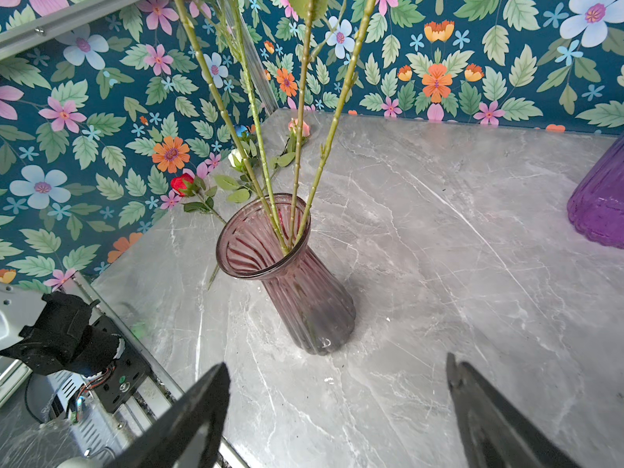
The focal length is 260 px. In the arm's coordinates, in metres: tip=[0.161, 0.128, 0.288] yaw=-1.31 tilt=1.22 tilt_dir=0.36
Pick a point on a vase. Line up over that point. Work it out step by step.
Vase: at (312, 301)
Going straight down, the gripper lands at: (400, 453)
Offset right in the image ≈ -0.070 m
Offset up in the image ≈ 0.120 m
Image right, in the arm's axes = (cos(yaw), sin(yaw)) = (cos(-1.31), sin(-1.31)) = (0.258, -0.966)
Image up, in the arm's axes = (-sin(yaw), cos(yaw)) = (0.966, 0.258)
Move = offset right · image right + offset up · image up = -0.070 · (0.258, -0.966) + 0.120 · (0.966, 0.258) = (0.098, 0.099) m
Goal = tip + move = (0.161, 0.128) + (0.098, 0.099) = (0.259, 0.227) m
Length of the move = √(0.098² + 0.099²) = 0.139 m
Lined up to begin with (within 0.02 m)? 0.139 ≥ 0.02, so no
